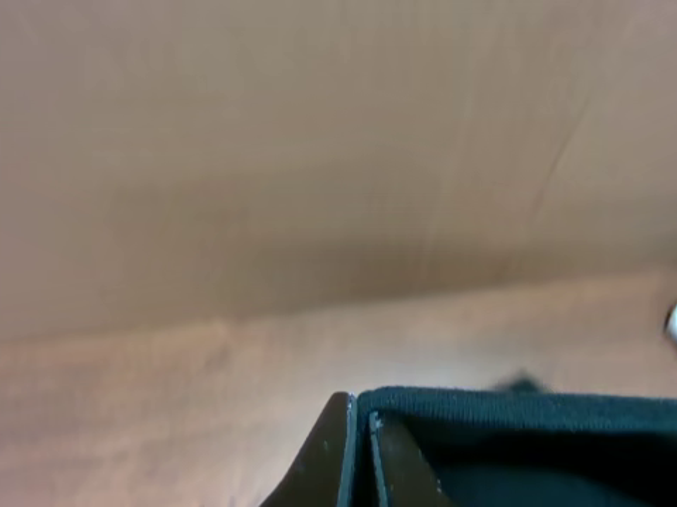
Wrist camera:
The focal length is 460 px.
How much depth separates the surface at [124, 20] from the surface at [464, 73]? Around 74 millimetres deeper.
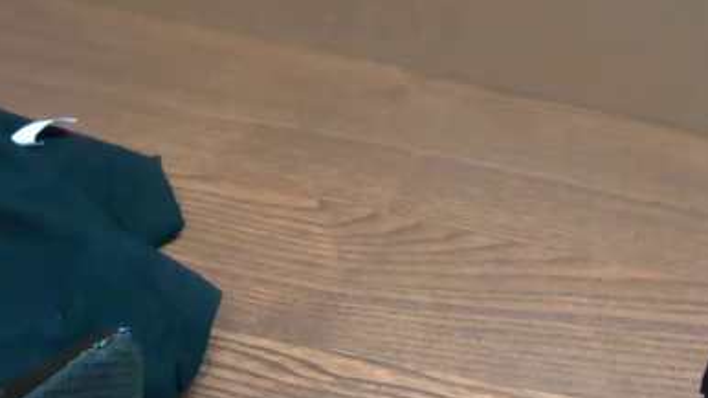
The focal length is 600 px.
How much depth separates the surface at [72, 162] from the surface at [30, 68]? Around 142 millimetres deeper.
